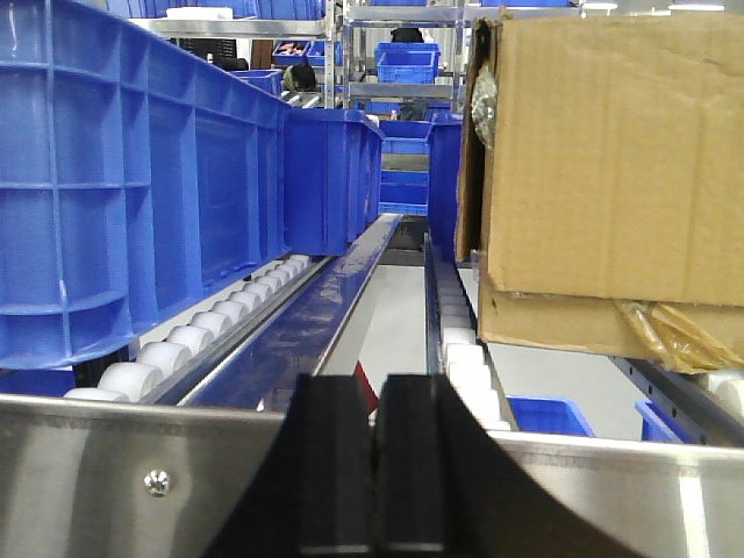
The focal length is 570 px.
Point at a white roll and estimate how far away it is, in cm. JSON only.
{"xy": [133, 378], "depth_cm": 28.4}
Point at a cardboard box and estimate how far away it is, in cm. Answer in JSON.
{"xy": [602, 198], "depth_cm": 32.3}
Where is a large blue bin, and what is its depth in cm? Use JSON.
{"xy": [331, 154], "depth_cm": 65.9}
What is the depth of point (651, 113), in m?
0.31
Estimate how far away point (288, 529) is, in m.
0.07
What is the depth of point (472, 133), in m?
0.35
